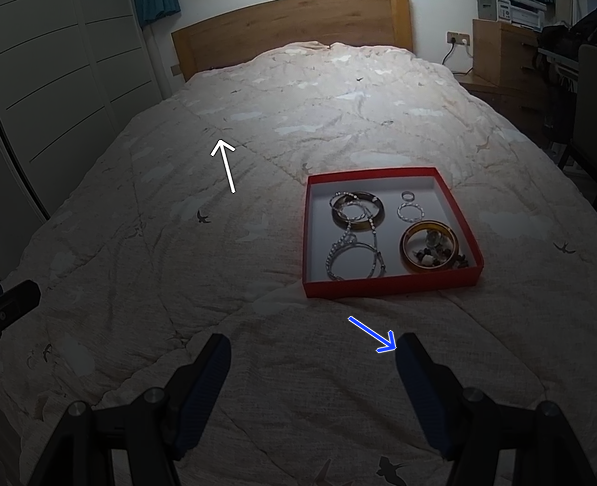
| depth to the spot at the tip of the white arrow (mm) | 718 |
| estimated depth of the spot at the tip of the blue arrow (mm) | 254 |
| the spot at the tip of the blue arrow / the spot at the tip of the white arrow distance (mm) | 664 |
